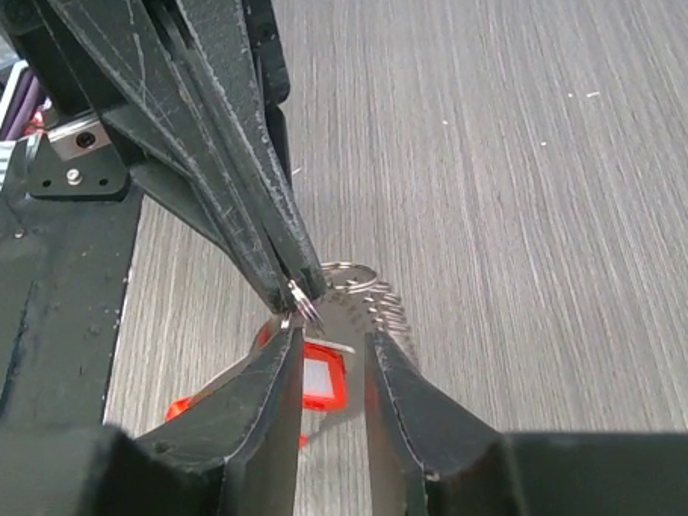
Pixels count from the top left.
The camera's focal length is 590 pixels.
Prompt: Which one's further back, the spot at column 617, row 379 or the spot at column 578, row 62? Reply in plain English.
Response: When the spot at column 617, row 379 and the spot at column 578, row 62 are compared by camera distance, the farther is the spot at column 578, row 62.

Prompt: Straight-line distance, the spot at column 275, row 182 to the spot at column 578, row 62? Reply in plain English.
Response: Taking depth into account, the spot at column 275, row 182 and the spot at column 578, row 62 are 409mm apart.

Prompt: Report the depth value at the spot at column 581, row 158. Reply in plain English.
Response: In camera coordinates, the spot at column 581, row 158 has a depth of 424mm.

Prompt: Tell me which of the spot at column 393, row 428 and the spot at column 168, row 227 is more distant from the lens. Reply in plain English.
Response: Between the spot at column 393, row 428 and the spot at column 168, row 227, the object deeper in the scene is the spot at column 168, row 227.

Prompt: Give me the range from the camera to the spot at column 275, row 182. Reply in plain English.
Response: The spot at column 275, row 182 has a depth from the camera of 146mm.

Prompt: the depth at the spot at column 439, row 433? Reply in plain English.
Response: The spot at column 439, row 433 sits 81mm from the camera.

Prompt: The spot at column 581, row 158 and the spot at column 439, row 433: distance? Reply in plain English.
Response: From the spot at column 581, row 158 to the spot at column 439, row 433 it is 389mm.

